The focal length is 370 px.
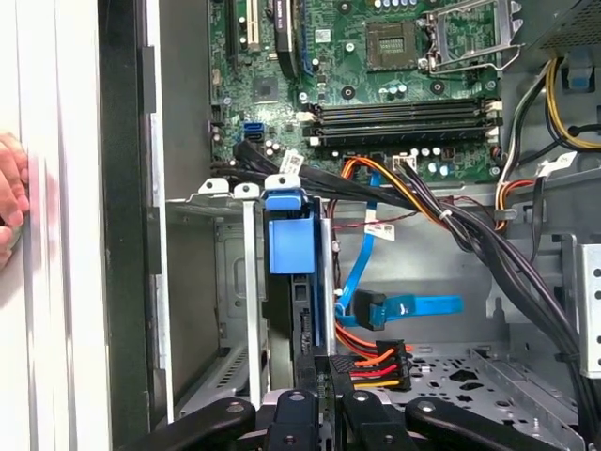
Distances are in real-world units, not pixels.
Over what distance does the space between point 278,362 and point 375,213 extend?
13.6 cm

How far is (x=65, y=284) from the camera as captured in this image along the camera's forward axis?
1.168 feet

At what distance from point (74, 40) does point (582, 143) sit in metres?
0.449

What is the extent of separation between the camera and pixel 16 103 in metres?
0.360

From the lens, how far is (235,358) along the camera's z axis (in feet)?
0.934

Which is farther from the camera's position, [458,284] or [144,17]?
[458,284]

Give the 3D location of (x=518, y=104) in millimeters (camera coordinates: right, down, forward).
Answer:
(180, -102, 302)

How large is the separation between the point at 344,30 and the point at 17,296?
15.55 inches

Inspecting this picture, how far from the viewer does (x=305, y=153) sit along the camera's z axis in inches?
12.54

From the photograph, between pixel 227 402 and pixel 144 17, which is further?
pixel 144 17

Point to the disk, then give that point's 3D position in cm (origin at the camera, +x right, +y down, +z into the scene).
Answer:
(302,320), at (0.2, 4.5, 18.4)

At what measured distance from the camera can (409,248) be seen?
331 millimetres

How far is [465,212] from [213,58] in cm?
24.5

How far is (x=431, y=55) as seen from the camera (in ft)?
1.012

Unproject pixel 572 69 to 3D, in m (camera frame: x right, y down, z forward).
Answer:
(0.231, -0.135, 0.310)

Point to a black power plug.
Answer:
[385, 361]

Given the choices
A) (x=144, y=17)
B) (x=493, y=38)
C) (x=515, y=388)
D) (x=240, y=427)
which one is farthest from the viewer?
(x=493, y=38)

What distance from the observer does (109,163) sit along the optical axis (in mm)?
170

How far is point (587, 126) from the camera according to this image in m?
0.309
